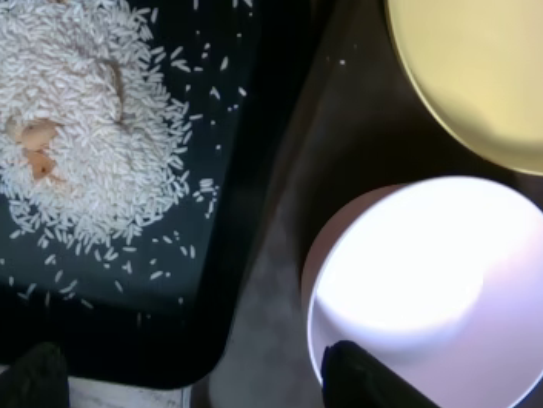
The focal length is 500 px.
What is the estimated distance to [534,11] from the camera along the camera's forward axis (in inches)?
10.30

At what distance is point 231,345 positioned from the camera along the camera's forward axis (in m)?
0.257

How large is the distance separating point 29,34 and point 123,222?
92 mm

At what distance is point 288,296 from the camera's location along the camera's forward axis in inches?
10.20

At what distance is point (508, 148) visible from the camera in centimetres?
26.9

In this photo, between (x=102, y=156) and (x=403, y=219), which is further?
(x=403, y=219)

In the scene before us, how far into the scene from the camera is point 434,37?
0.824ft

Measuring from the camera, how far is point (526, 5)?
0.260 meters

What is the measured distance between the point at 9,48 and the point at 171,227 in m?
0.107

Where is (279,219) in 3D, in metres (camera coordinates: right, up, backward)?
(0.003, -0.007, -0.249)

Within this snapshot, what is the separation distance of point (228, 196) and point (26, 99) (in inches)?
3.94

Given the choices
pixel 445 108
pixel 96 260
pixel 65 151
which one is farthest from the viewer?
pixel 445 108

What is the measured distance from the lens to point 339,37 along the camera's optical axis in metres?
0.238

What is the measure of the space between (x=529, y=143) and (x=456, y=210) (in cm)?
5.7

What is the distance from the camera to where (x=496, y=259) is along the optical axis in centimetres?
26.7

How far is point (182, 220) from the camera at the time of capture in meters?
0.237

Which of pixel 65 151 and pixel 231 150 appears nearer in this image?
pixel 65 151

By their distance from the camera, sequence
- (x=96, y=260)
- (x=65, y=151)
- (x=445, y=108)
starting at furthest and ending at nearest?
1. (x=445, y=108)
2. (x=96, y=260)
3. (x=65, y=151)

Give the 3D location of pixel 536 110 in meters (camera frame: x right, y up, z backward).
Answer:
(0.131, 0.048, -0.273)

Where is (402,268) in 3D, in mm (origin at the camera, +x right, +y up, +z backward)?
(65, -33, -269)

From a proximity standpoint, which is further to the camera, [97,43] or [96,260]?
[96,260]

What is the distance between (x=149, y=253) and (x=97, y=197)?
3.7 centimetres

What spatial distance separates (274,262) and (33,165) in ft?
0.407
